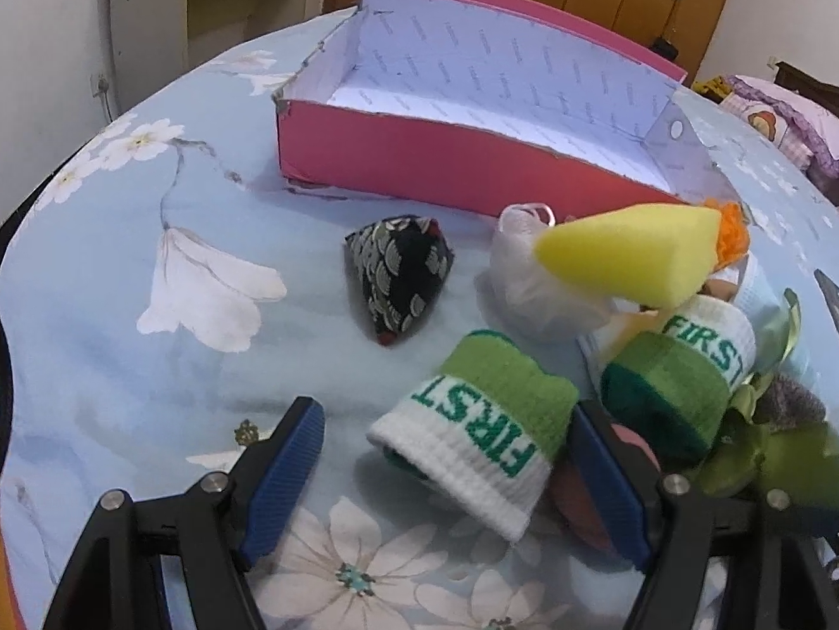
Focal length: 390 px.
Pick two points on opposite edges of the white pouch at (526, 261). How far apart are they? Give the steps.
Actual size: about 5.8 cm
Edges: (498, 218), (576, 335)
Apparent size = sqrt((576 - 498)^2 + (335 - 218)^2) = 141 px
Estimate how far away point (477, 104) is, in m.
0.27
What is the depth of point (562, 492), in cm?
10.7
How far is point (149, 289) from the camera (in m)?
0.12
